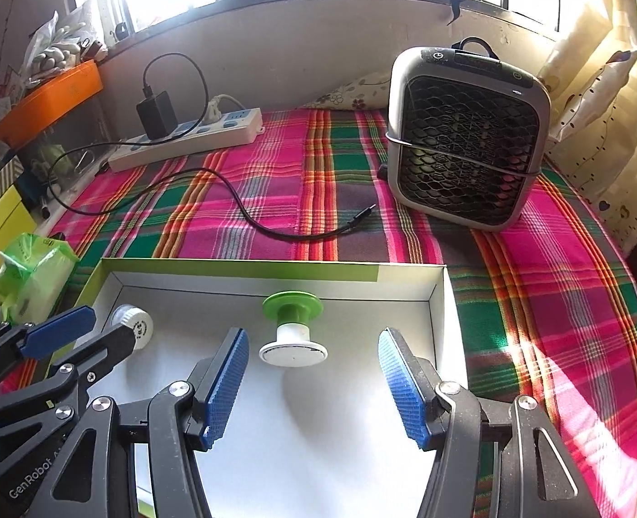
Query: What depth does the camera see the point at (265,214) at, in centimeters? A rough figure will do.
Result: 23
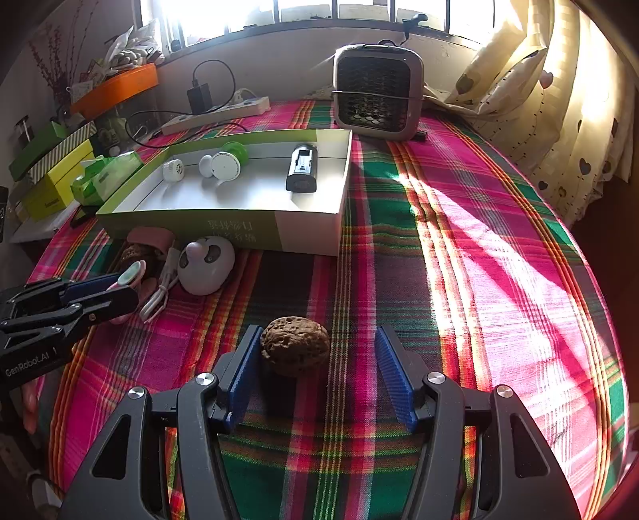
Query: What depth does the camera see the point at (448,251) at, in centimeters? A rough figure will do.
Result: 16
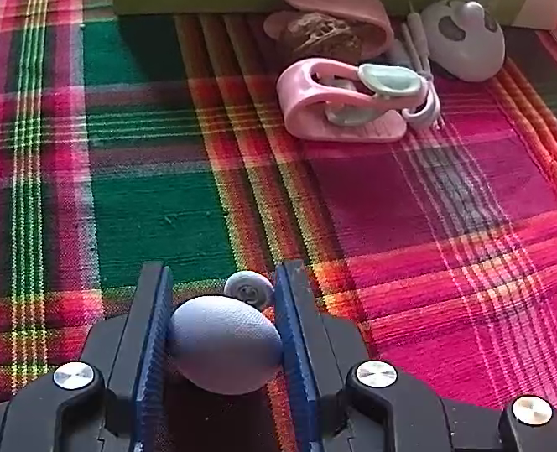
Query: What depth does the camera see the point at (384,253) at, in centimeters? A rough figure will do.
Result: 15
